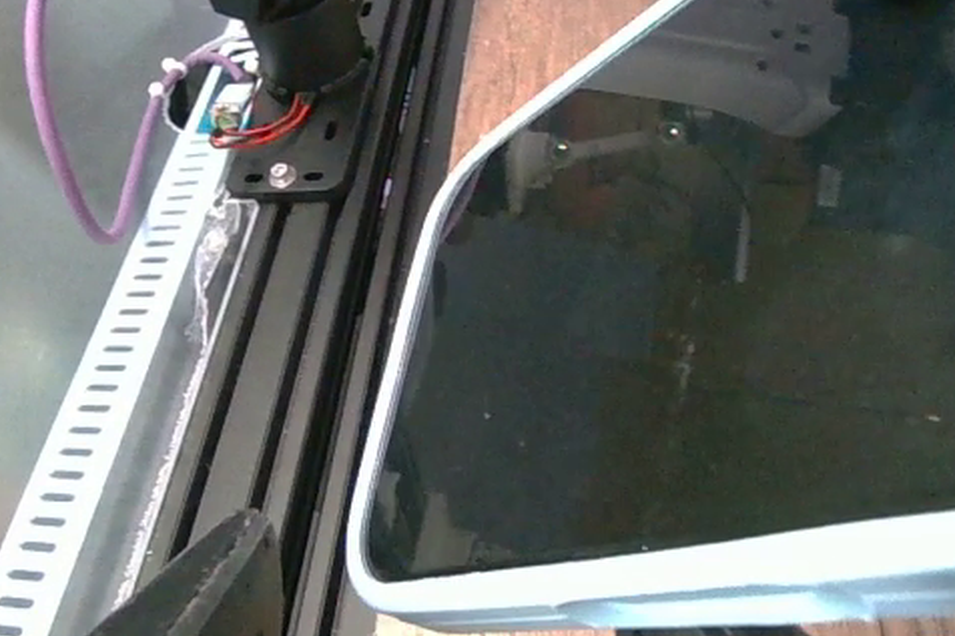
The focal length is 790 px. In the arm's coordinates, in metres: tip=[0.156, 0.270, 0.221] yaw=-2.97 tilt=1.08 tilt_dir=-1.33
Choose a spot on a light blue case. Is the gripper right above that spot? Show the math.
Light blue case: pixel (641, 584)
Where the gripper would land: (448, 559)
Offset right in the image ≈ 0.020 m
Offset up in the image ≈ -0.012 m
Image right, in the arm's axes = (cos(yaw), sin(yaw)) = (cos(-2.97), sin(-2.97)) = (-0.985, -0.171)
Image up, in the arm's axes = (-sin(yaw), cos(yaw)) = (0.171, -0.985)
Move = offset right * image right + offset up * image up = 0.020 * (-0.985, -0.171) + (-0.012) * (0.171, -0.985) = (-0.022, 0.008) m
Target = tip + move = (0.156, 0.270) + (-0.022, 0.008) = (0.134, 0.278) m
Length of the move = sqrt((-0.022)^2 + 0.008^2) = 0.023 m
Lined up (within 0.02 m)? 0.023 >= 0.02, so no
